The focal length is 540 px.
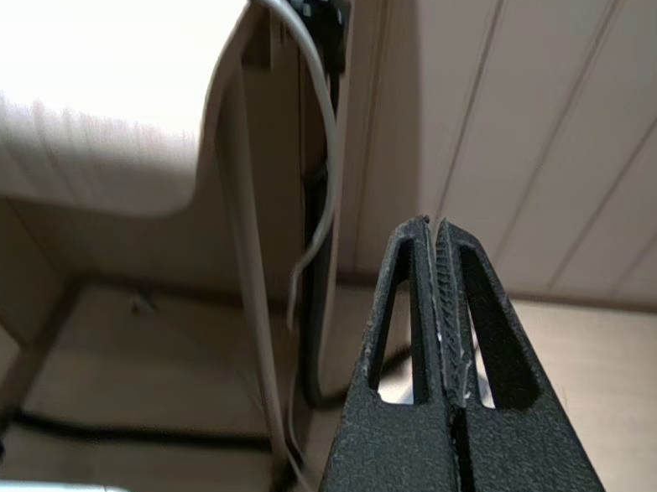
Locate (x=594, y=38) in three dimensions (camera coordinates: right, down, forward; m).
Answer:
(0.277, -0.218, 0.543)

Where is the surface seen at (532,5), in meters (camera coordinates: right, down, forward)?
(0.204, -0.241, 0.527)

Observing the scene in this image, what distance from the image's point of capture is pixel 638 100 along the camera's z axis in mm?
589

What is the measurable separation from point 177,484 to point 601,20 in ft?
2.740

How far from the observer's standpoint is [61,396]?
905 millimetres

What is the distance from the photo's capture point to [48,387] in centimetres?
91.5

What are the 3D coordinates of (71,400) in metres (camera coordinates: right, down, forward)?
(-0.407, 0.247, 0.903)

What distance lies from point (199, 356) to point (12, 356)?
0.296 metres

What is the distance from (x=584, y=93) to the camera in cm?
59.6

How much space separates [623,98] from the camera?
59.1 cm

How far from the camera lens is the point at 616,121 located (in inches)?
24.25

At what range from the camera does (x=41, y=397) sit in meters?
0.905

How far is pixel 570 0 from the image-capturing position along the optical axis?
0.516 metres

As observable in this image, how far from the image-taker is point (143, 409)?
89.9 centimetres

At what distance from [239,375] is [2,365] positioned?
378mm
